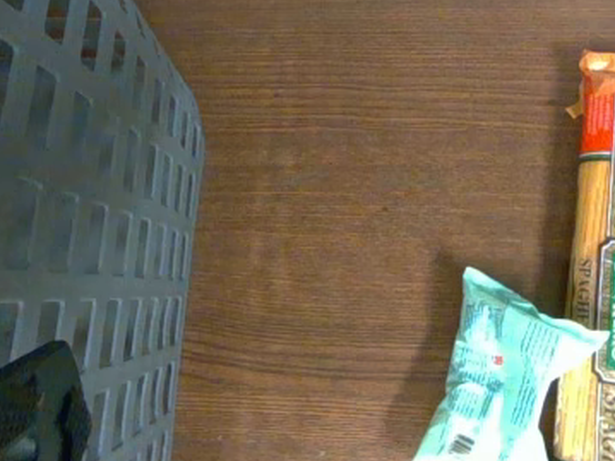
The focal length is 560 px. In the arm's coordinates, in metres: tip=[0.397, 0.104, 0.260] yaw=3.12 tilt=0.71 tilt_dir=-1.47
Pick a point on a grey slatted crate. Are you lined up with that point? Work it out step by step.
Grey slatted crate: at (45, 251)
Where the gripper would land if lowered straight down: (400, 329)
Offset right in the picture ≈ -0.111 m
Offset up in the picture ≈ 0.030 m
Picture right, in the arm's axes = (cos(yaw), sin(yaw)) = (cos(3.12), sin(3.12)) = (-1.000, 0.022)
Picture up, in the arm's axes = (-sin(yaw), cos(yaw)) = (-0.022, -1.000)
Move = offset right * picture right + offset up * picture up = -0.111 * (-1.000, 0.022) + 0.030 * (-0.022, -1.000) = (0.110, -0.032) m
Goal = tip + move = (0.397, 0.104) + (0.110, -0.032) = (0.507, 0.072) m
Distance to move = sqrt(0.110^2 + (-0.032)^2) = 0.115 m
Lined up (within 0.02 m)? 0.115 >= 0.02, so no
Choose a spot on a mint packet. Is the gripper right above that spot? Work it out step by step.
Mint packet: at (518, 345)
Where the gripper would land if lowered straight down: (400, 329)
Offset right in the picture ≈ 0.067 m
Offset up in the picture ≈ -0.008 m
Picture right, in the arm's axes = (cos(yaw), sin(yaw)) = (cos(3.12), sin(3.12)) = (-1.000, 0.022)
Picture up, in the arm's axes = (-sin(yaw), cos(yaw)) = (-0.022, -1.000)
Move = offset right * picture right + offset up * picture up = 0.067 * (-1.000, 0.022) + (-0.008) * (-0.022, -1.000) = (-0.067, 0.009) m
Goal = tip + move = (0.397, 0.104) + (-0.067, 0.009) = (0.330, 0.113) m
Distance to move = sqrt((-0.067)^2 + 0.009^2) = 0.068 m
Lined up (within 0.02 m)? 0.068 >= 0.02, so no
